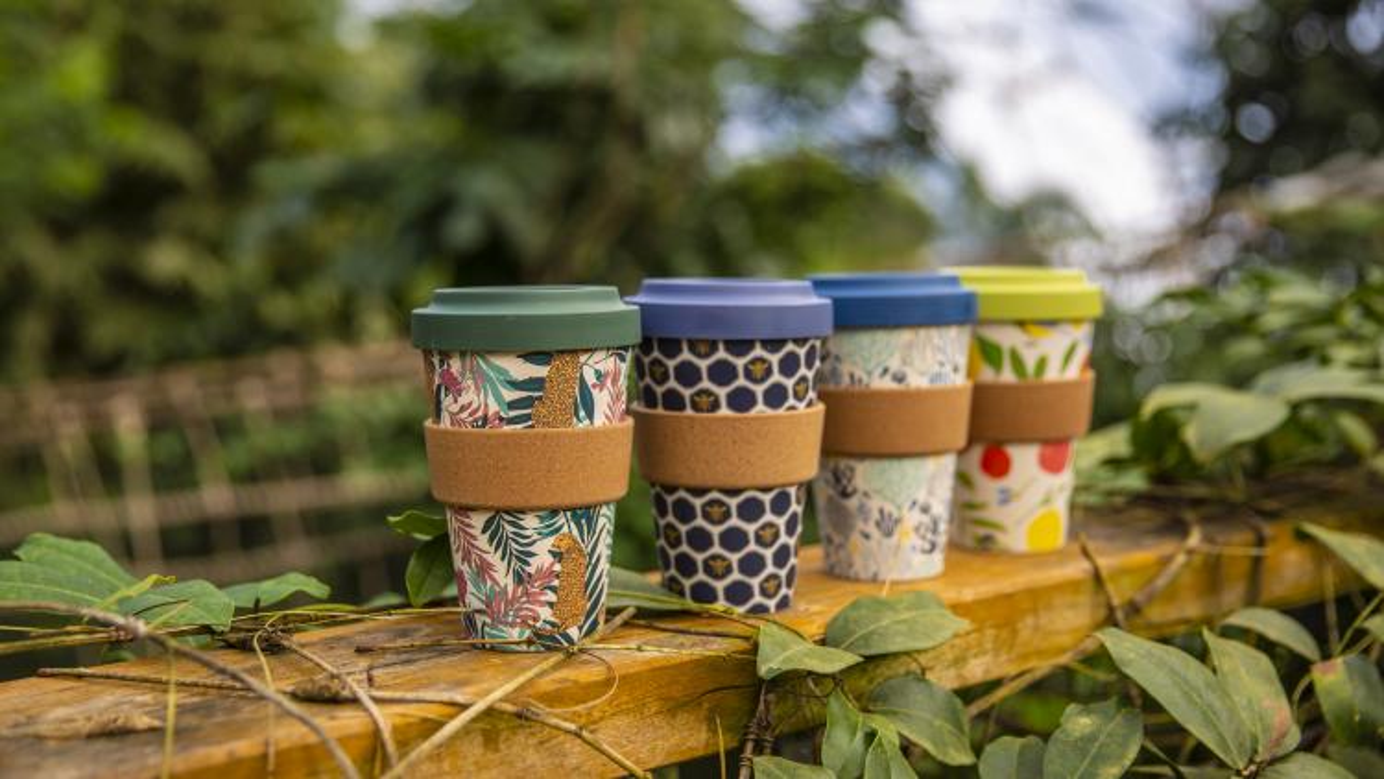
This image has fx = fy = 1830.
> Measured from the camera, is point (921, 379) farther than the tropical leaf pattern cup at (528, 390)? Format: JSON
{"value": true}
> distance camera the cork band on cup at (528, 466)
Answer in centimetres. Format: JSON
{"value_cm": 70.1}
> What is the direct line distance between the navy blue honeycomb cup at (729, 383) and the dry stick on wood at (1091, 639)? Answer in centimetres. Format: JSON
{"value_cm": 22.9}
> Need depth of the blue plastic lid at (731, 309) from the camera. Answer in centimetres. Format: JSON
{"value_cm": 74.9}
